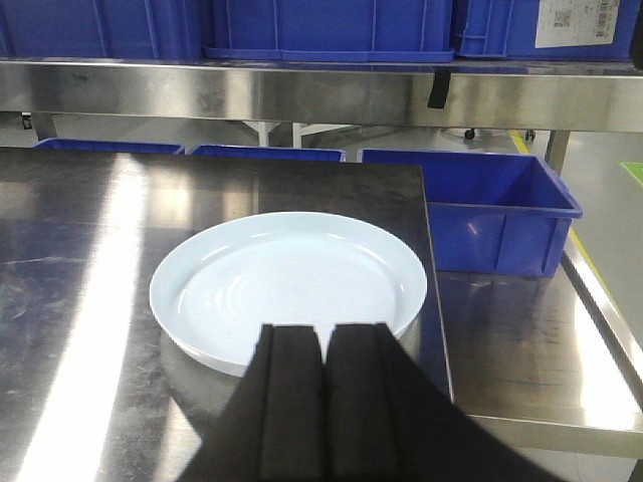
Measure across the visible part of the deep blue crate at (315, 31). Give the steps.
Real span ≈ 33.3 cm
Edge pixels: (214, 31), (449, 31)
Apparent span = 449 - 214 = 235 px
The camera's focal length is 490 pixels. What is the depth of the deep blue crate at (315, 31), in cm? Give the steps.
Distance from the camera = focal length · real span / apparent span = 490 · 33.3 / 235 = 69.4 cm
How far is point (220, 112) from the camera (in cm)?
57.2
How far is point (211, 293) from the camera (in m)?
0.344
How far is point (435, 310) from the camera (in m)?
0.328
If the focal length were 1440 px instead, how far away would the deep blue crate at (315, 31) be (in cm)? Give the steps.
Distance from the camera = focal length · real span / apparent span = 1440 · 33.3 / 235 = 204.1 cm
